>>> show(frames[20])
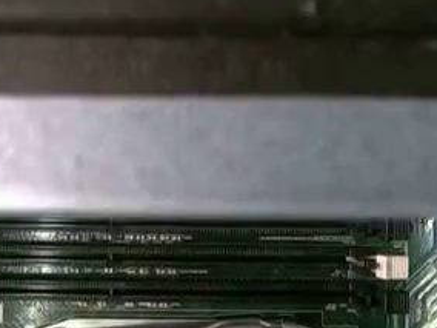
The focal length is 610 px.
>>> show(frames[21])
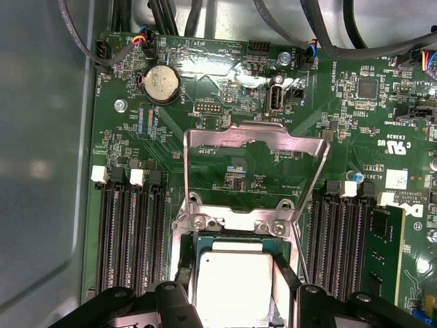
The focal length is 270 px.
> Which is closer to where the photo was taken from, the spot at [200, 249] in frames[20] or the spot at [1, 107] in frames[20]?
the spot at [1, 107] in frames[20]
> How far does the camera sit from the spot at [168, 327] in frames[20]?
7.1 inches
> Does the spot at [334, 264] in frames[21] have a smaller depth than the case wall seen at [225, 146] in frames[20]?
no
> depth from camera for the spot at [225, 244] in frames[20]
7.2 inches
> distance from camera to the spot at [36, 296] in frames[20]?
7.2 inches
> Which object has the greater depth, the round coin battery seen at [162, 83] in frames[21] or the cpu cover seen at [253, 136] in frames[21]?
the round coin battery
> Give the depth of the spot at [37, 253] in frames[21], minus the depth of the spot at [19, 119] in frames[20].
3.4 inches
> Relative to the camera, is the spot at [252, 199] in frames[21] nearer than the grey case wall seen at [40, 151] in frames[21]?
no
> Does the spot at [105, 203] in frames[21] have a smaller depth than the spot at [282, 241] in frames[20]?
yes
